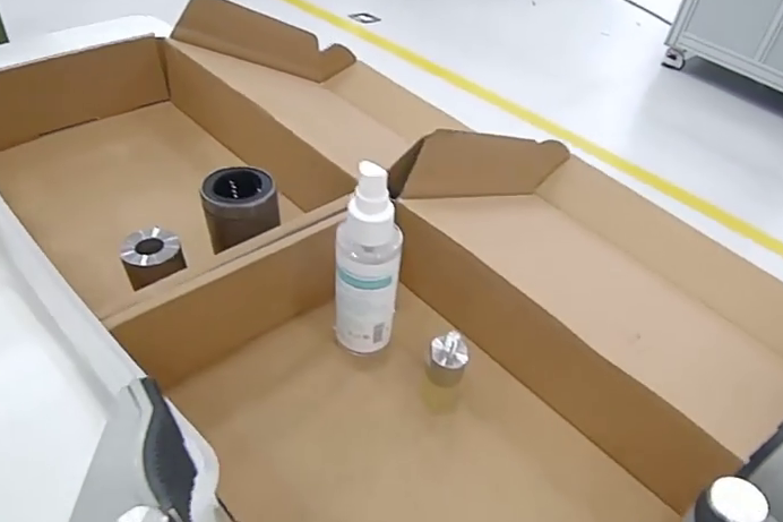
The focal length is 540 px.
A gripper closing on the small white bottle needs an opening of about 3.7 centimetres.
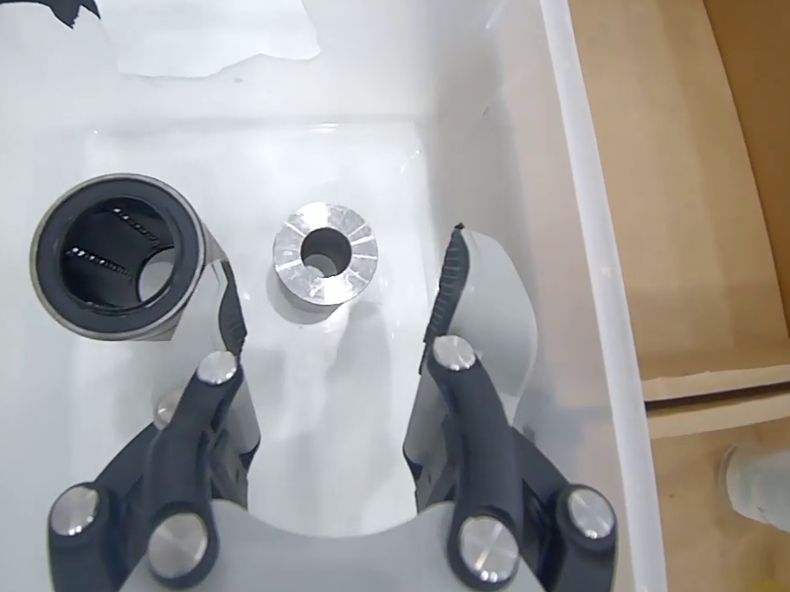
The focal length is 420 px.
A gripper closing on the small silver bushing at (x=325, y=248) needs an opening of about 3.8 centimetres.
